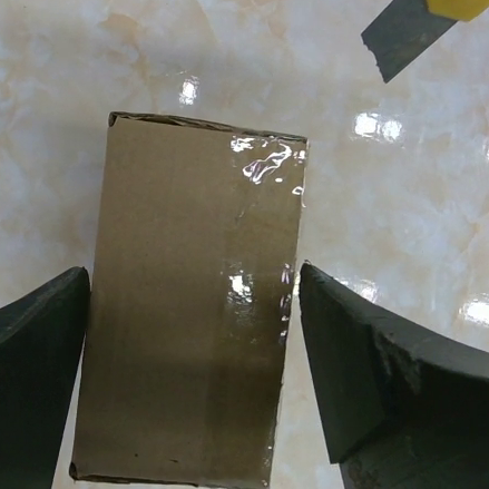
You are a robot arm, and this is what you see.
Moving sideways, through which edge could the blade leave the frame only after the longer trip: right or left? left
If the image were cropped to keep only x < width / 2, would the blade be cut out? yes
